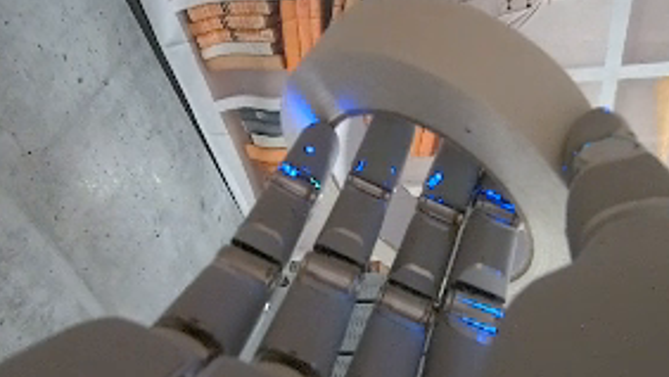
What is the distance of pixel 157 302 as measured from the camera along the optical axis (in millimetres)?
951

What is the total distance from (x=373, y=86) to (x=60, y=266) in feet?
2.365

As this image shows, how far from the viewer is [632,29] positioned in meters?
0.592

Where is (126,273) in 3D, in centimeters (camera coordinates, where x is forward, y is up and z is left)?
(87.6, -13.2, 32.7)

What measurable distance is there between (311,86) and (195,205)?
98.3cm

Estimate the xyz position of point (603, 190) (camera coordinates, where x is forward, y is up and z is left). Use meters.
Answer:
(0.094, 0.000, -0.050)

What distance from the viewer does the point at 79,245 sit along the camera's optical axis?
2.572 feet

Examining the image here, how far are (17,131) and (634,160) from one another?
2.461ft

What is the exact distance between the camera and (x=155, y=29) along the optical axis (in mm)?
750

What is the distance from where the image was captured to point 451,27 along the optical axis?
0.140 m

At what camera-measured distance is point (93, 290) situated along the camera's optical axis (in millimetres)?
805

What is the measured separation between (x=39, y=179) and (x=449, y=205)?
71.1 cm

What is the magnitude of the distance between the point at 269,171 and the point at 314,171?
2.423 ft

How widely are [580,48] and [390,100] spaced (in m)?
0.565

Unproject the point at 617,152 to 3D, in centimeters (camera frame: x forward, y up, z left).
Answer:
(10.7, 0.7, -6.0)

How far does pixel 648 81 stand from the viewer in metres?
0.621

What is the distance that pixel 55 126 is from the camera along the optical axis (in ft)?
2.518

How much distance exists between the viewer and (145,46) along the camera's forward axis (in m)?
0.983
